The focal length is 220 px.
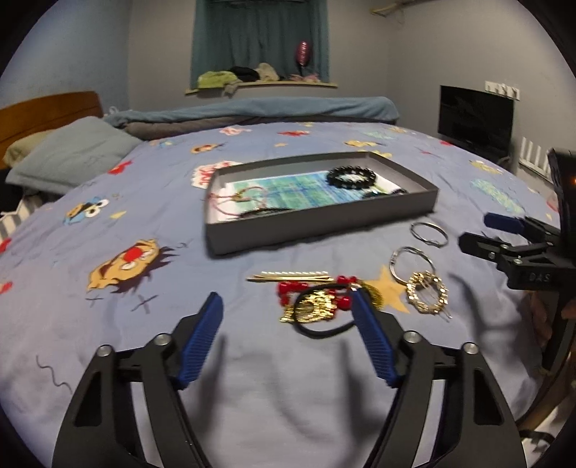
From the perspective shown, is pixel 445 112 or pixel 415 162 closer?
pixel 415 162

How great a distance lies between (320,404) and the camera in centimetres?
9.9

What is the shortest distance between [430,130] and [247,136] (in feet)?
5.72

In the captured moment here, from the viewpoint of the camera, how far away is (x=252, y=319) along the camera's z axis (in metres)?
0.14

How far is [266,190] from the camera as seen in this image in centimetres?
33.2

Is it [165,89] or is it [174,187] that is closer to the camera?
[174,187]

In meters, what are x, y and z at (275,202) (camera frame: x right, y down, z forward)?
(-0.018, -0.049, 0.299)

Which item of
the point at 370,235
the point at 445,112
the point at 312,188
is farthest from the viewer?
the point at 445,112

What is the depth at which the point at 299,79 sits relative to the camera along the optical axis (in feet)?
7.01

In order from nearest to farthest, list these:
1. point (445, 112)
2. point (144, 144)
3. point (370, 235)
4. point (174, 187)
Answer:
1. point (370, 235)
2. point (174, 187)
3. point (144, 144)
4. point (445, 112)

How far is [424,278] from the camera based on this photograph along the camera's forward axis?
0.17 m

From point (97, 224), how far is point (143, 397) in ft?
1.01

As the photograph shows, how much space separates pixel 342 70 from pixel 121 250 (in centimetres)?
261.5

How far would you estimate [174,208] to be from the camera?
296 mm

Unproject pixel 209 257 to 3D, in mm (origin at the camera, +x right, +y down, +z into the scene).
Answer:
(-77, 19, 206)

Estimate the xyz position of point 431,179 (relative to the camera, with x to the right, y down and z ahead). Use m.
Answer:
(0.281, -0.115, 0.362)

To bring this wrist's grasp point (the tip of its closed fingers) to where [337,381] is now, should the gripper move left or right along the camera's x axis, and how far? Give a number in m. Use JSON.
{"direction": "right", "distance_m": 0.029}

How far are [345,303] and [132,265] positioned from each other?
0.663ft

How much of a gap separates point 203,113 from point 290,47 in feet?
6.94

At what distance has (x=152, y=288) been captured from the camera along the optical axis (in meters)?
0.16

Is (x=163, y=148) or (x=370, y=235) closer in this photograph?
(x=370, y=235)

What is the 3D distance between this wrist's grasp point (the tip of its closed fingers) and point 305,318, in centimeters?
2.6

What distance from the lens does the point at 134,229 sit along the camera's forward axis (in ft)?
0.82

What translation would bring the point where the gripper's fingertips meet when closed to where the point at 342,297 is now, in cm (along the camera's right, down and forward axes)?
(4.0, 0.8, 2.5)

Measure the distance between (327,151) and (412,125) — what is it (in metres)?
1.94

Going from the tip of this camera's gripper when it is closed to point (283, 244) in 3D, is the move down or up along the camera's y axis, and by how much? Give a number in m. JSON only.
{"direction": "up", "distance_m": 0.029}

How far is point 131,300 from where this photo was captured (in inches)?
5.61
